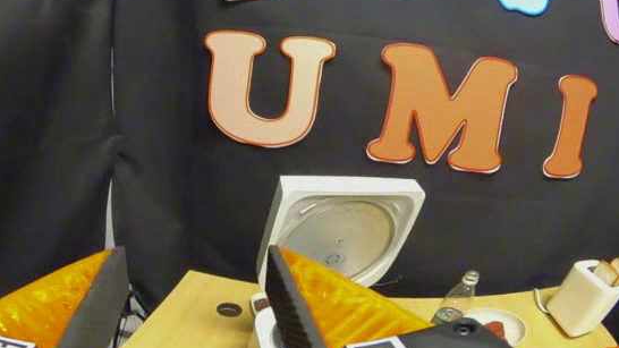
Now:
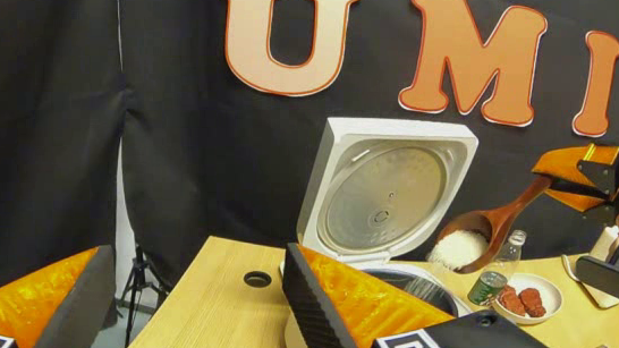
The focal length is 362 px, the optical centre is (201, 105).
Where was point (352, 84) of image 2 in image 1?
[323, 136]
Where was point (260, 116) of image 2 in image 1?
[238, 164]
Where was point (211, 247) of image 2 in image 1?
[190, 280]
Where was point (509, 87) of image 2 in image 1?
[476, 137]
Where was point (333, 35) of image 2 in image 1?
[307, 91]
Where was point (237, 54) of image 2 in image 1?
[219, 108]
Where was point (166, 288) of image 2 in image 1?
[146, 313]
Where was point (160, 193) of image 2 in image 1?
[146, 228]
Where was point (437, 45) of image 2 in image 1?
[405, 100]
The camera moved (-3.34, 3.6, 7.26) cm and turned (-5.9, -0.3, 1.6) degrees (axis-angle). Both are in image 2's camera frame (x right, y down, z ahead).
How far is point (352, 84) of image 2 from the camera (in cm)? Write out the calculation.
Same point in image 1: (323, 136)
Lens distortion: too large to triangulate
Estimated depth: about 69.6 cm
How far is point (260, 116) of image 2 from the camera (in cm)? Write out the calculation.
Same point in image 1: (238, 164)
Lens distortion: too large to triangulate
Estimated depth: about 79.5 cm
